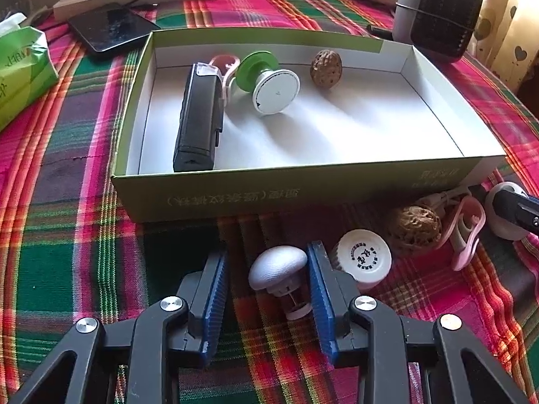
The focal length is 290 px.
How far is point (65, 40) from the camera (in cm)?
25.0
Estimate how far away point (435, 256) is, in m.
0.138
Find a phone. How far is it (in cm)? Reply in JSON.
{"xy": [111, 29], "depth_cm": 24.6}
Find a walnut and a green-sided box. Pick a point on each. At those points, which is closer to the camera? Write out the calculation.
Walnut: pixel (326, 69), depth ≈ 20.1 cm
Green-sided box: pixel (221, 197), depth ≈ 12.3 cm
Comparison: 12.3 < 20.1
Closer to the camera: green-sided box
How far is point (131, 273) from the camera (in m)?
0.115
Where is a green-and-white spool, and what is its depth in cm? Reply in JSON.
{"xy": [270, 87], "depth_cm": 17.2}
